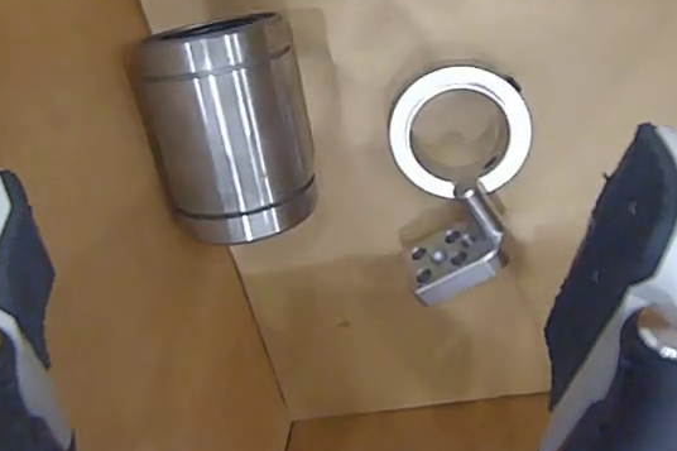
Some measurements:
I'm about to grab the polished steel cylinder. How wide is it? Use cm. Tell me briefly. 5.3 cm or so.
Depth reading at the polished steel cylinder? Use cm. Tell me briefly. I'd estimate 18.8 cm.
